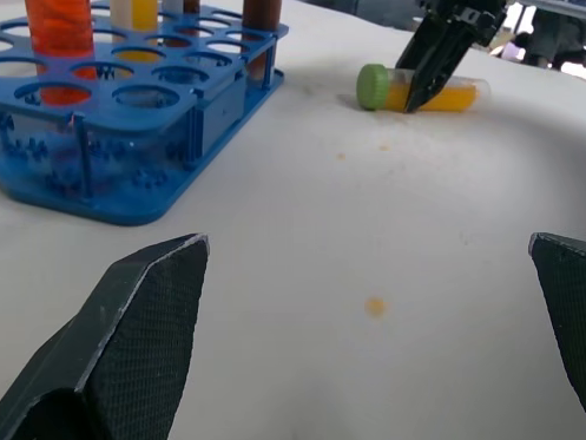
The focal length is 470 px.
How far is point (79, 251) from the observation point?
0.186 m

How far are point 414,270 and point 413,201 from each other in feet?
0.203

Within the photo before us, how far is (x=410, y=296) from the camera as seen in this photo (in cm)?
18.6

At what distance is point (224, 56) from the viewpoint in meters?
0.277

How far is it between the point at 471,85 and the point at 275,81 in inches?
6.51

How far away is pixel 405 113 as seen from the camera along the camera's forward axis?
1.185 ft

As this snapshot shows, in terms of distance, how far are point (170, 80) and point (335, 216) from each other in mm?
113

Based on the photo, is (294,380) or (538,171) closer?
(294,380)

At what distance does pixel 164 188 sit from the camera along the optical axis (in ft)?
0.739

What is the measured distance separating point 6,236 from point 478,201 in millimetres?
230

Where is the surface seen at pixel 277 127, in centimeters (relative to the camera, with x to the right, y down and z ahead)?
(-1.0, -6.1, 31.0)

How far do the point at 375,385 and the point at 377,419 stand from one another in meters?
0.012

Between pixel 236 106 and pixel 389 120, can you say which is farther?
pixel 389 120

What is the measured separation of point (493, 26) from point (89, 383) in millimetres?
352

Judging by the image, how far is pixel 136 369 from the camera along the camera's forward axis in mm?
69

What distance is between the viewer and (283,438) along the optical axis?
0.131 m

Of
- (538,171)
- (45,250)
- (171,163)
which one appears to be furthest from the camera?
(538,171)

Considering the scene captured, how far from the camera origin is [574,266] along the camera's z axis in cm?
8.1

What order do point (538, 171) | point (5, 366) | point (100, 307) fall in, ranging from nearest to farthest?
point (100, 307) < point (5, 366) < point (538, 171)

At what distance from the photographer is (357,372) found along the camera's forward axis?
0.152 metres

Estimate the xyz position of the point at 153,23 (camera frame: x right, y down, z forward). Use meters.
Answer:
(-0.088, -0.126, 0.300)

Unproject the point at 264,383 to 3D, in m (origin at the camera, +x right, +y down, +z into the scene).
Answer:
(-0.008, 0.050, 0.145)
